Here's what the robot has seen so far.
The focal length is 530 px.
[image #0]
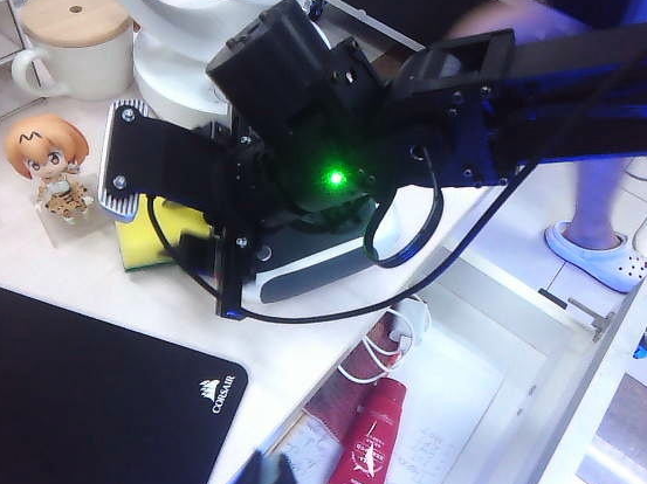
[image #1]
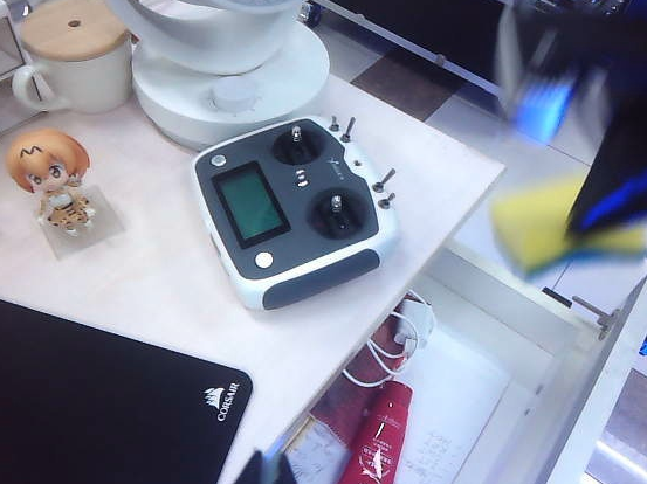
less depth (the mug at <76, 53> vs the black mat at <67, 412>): black mat
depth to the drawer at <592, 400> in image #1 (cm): 44
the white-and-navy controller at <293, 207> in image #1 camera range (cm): 44
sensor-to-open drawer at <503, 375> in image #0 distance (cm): 60
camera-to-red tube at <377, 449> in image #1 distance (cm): 51
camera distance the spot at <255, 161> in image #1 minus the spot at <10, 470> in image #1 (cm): 13
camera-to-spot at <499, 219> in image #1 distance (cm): 36
